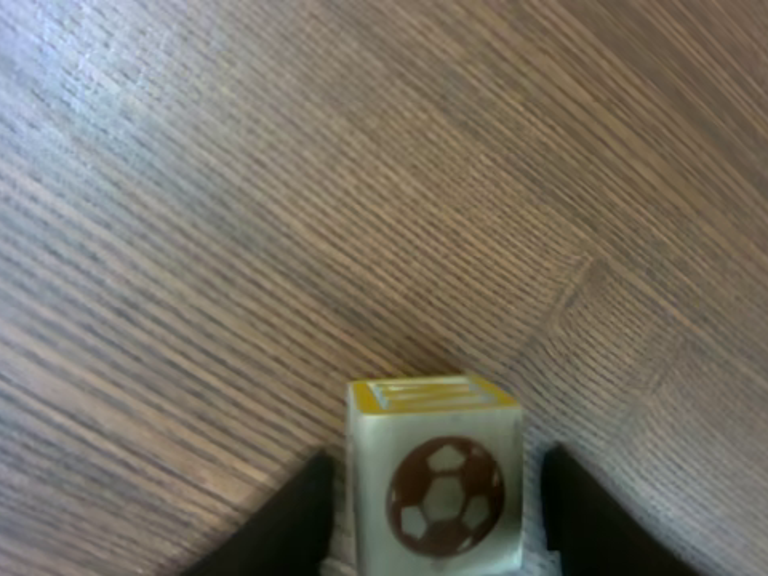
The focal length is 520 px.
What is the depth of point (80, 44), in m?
0.10
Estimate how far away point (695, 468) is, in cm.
14.6
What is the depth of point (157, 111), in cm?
10.3
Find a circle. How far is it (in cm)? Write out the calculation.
Location: (445, 493)
Opposite edges: (386, 497), (503, 497)
Apparent span = 503 − 386 = 117 px
True span ≈ 2.1 cm
Depth = focal length × true span ÷ apparent span = 520 × 2.1 ÷ 117 = 9.3 cm
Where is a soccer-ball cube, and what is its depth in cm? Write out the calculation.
Location: (434, 424)
Opposite edges: (351, 476), (520, 476)
Apparent span = 520 − 351 = 169 px
True span ≈ 3.0 cm
Depth = focal length × true span ÷ apparent span = 520 × 3.0 ÷ 169 = 9.2 cm
